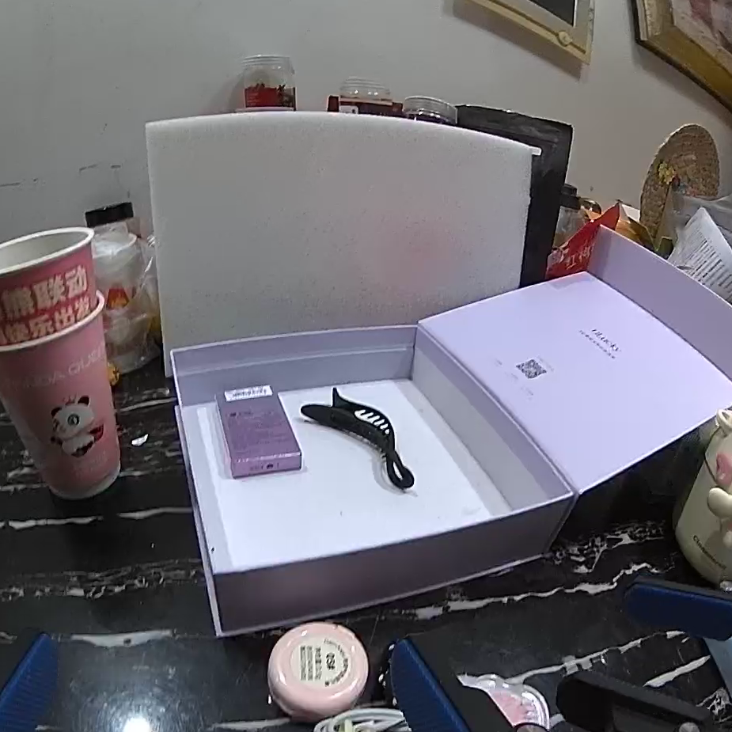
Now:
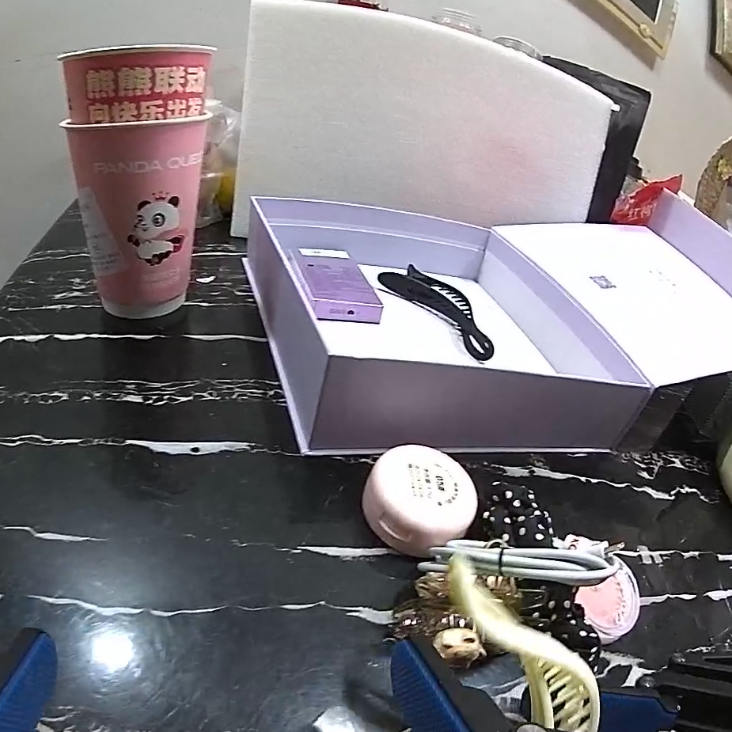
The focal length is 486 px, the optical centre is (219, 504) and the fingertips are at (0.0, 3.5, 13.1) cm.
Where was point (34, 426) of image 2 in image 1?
out of view
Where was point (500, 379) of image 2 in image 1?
[390, 551]
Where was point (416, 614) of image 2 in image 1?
out of view
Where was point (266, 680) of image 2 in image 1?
out of view
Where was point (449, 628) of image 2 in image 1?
out of view
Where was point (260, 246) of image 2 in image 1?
[184, 402]
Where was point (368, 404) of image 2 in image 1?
[265, 599]
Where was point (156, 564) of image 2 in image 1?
out of view
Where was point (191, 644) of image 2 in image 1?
out of view
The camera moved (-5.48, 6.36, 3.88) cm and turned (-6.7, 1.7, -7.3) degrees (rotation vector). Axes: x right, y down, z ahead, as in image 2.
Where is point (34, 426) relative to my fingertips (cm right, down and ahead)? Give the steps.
Match in image 1: out of view, so can't triangulate
Depth by eye ≈ 23.4 cm
Right of the camera ≈ -9.5 cm
Down from the camera ≈ -4.0 cm
From the fingertips = (right, down, depth) − fingertips = (-9.5, -4.0, 23.4) − (0.0, 3.5, 13.1) = (-9.5, -7.5, 10.3) cm
Between the fingers? no
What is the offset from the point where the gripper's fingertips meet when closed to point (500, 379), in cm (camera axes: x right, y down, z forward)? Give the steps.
Match in image 1: (390, 551)
Lens distortion: too large to triangulate
Depth by eye ≈ 19.3 cm
Right of the camera ≈ 13.0 cm
Down from the camera ≈ -5.8 cm
From the fingertips = (right, down, depth) − fingertips = (13.0, -5.8, 19.3) − (0.0, 3.5, 13.1) = (13.0, -9.3, 6.2) cm
Between the fingers? no
